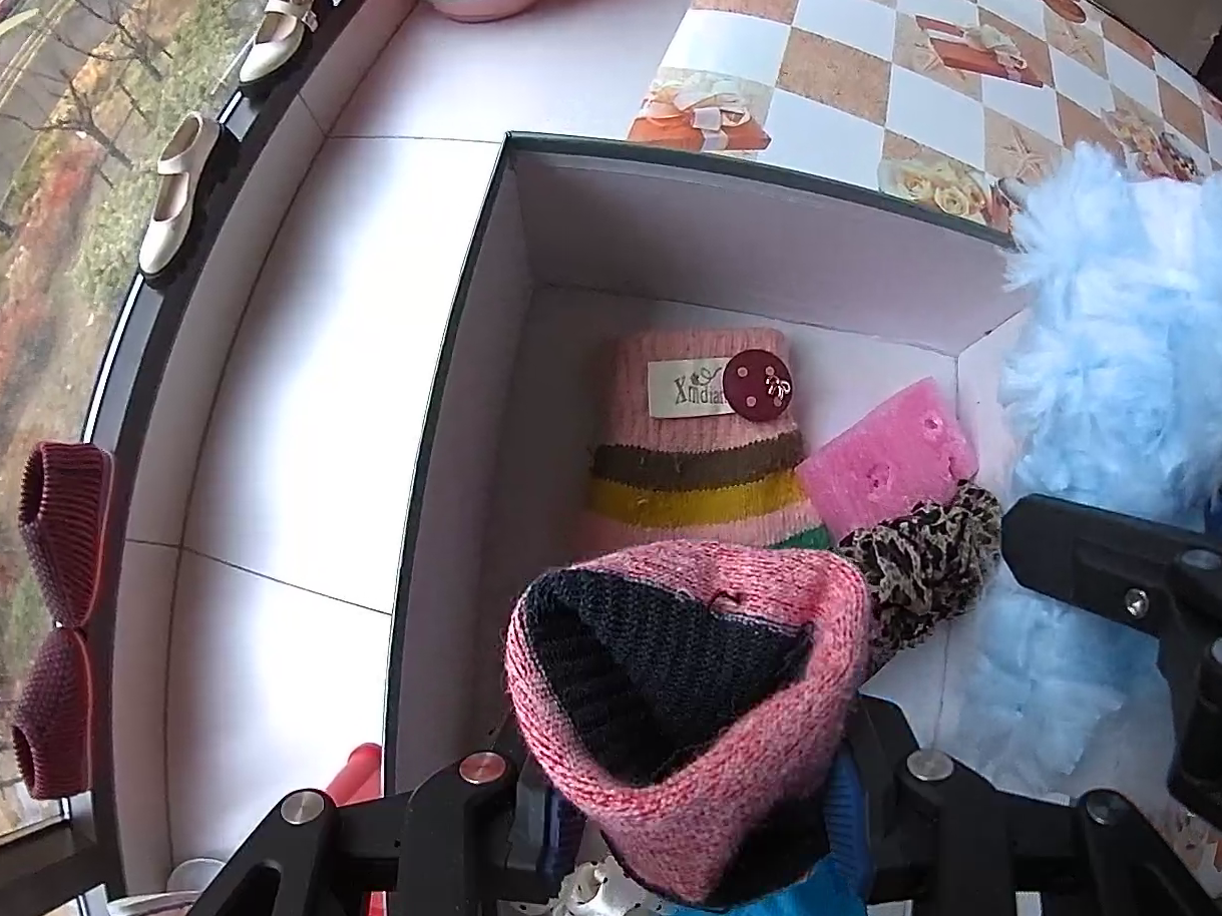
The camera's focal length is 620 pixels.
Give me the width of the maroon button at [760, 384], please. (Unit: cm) 2.7 centimeters
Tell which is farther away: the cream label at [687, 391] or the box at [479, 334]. The cream label
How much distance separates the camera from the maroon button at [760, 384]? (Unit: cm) 23.2 centimeters
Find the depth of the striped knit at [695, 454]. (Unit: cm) 23.4 centimeters
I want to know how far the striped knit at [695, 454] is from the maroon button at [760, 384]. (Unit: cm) 3.7 centimeters
